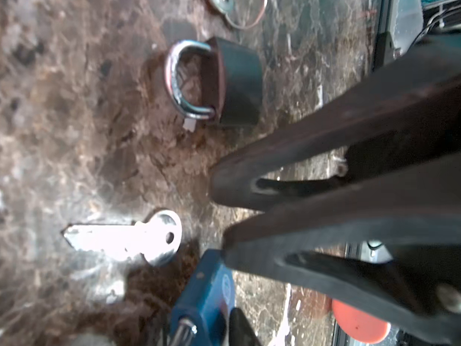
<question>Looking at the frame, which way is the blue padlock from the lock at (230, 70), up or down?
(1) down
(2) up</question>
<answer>1</answer>
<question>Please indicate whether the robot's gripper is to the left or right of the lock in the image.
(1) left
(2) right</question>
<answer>1</answer>
